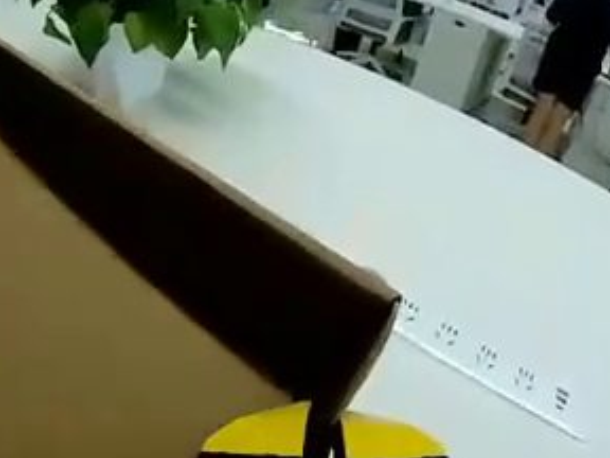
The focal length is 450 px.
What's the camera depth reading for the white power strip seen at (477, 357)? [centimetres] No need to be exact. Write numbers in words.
Thirty-six centimetres
